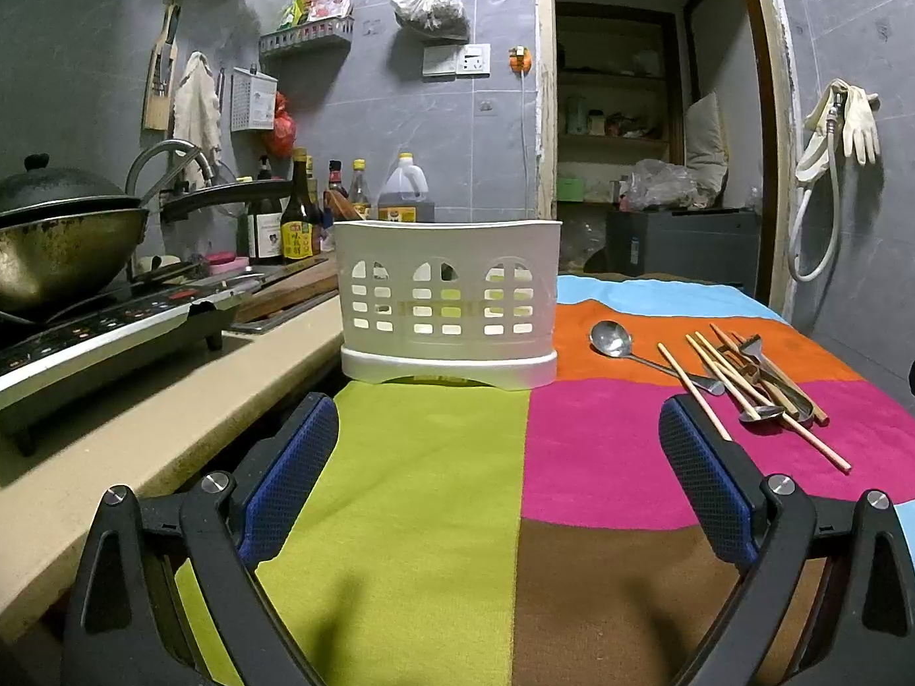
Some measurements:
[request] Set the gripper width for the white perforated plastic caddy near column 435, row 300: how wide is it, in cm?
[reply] Something like 11.6 centimeters.
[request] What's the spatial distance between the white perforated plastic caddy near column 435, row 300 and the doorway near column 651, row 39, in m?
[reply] ~2.418 meters
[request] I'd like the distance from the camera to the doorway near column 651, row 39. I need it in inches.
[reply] Maybe 77.1 inches.
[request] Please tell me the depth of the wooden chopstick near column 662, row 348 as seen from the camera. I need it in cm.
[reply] Close to 37.3 centimeters.
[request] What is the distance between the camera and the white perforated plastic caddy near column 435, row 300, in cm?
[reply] Its depth is about 29.9 centimeters.
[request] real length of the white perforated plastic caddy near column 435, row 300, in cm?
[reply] About 17.4 centimeters.
